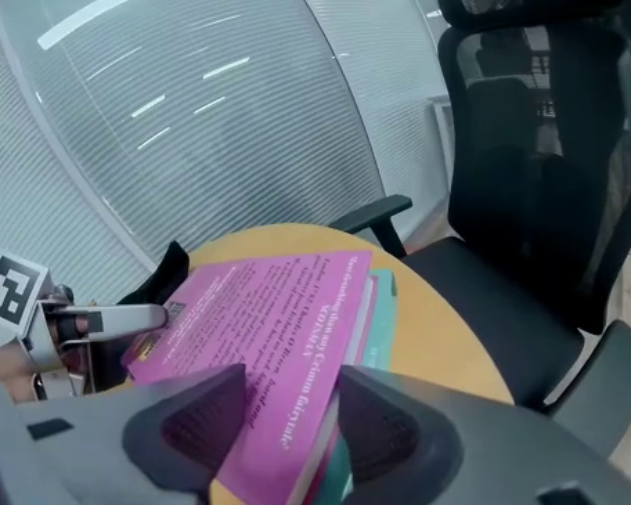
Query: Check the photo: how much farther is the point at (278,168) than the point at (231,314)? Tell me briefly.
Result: Roughly 60.4cm farther from the camera.
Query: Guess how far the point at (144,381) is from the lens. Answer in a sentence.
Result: Its depth is about 12.2cm.
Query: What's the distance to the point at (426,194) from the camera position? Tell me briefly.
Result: Looks like 140.9cm.
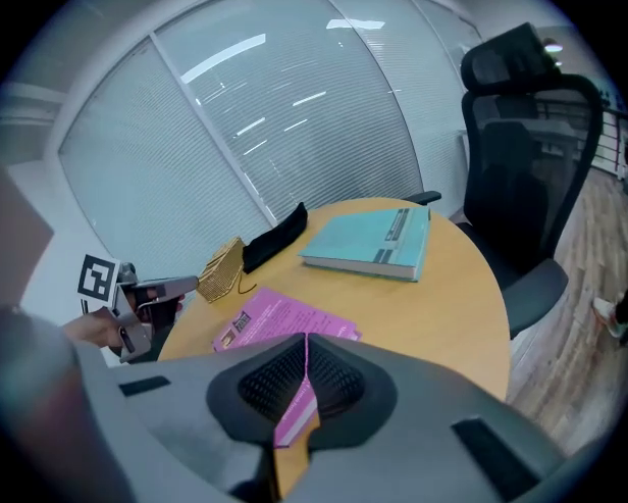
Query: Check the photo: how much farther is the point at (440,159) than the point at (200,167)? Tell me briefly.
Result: Roughly 35.5cm farther from the camera.
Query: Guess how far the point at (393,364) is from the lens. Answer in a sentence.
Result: Its depth is about 5.8cm.
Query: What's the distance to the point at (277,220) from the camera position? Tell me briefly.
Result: Looks like 82.7cm.
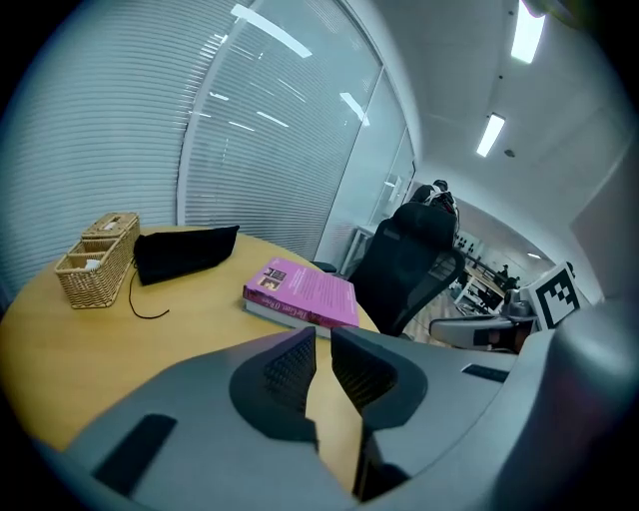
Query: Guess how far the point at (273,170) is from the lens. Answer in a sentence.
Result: Its depth is about 71.7cm.
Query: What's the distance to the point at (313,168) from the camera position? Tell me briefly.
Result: Looks like 90.9cm.
